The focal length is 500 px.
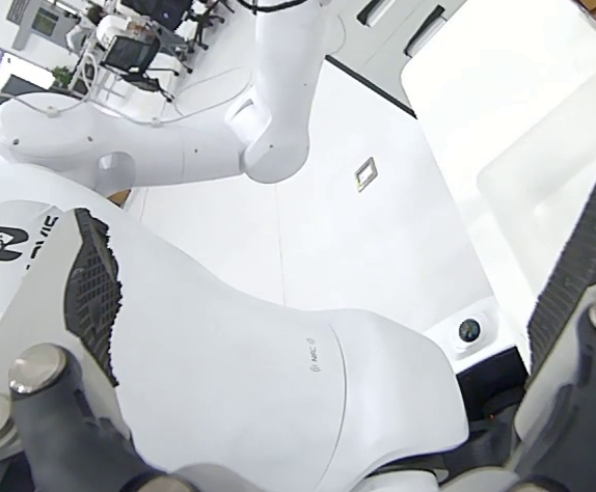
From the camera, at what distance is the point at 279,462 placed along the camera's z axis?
0.49 meters

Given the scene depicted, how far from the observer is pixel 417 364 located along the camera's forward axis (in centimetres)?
60.1

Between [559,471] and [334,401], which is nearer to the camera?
[559,471]

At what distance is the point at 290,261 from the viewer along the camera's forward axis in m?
2.56

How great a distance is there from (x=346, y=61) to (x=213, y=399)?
79.5 cm

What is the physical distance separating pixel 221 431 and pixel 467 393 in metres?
0.69

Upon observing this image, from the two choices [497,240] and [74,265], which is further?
[497,240]

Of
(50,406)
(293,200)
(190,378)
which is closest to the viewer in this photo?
(50,406)

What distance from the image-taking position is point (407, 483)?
0.53 m

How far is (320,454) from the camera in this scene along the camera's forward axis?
510 mm

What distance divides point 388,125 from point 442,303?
0.94 meters

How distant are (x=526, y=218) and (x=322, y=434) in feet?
1.10

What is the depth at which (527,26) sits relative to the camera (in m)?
0.67

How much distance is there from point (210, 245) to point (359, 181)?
1423 mm

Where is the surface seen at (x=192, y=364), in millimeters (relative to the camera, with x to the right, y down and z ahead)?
(-95, 101, 459)

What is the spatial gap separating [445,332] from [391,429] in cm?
59.9

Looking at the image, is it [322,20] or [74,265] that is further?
[322,20]

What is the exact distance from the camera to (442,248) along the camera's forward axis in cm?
168.3

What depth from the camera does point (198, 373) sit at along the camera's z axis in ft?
1.51

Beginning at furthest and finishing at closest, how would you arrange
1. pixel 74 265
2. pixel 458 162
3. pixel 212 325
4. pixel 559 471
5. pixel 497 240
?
pixel 458 162 → pixel 497 240 → pixel 212 325 → pixel 74 265 → pixel 559 471

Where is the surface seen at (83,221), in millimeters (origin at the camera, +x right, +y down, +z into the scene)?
(-51, -6, 121)

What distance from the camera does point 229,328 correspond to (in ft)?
1.67

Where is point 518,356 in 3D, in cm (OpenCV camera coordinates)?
(40.4, 21.1, 93.0)
